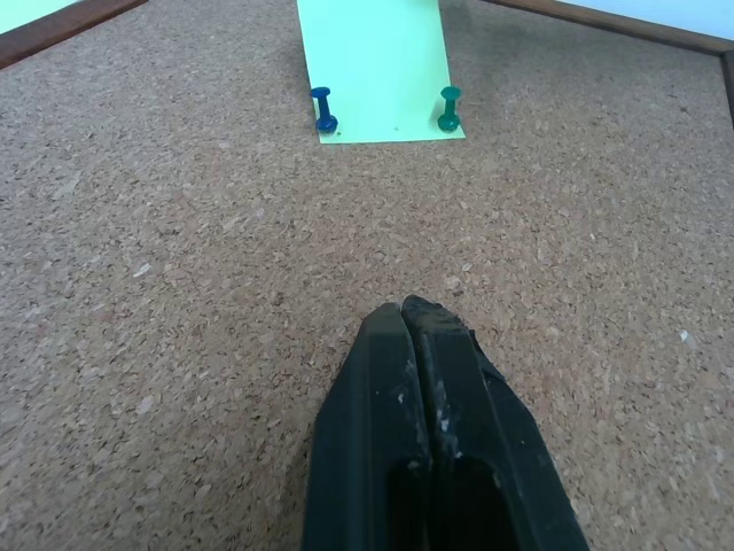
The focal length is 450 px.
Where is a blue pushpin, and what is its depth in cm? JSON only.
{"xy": [325, 109], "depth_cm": 15.1}
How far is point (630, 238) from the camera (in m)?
0.135
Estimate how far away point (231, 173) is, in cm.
13.9
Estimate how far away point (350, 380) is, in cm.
7.4
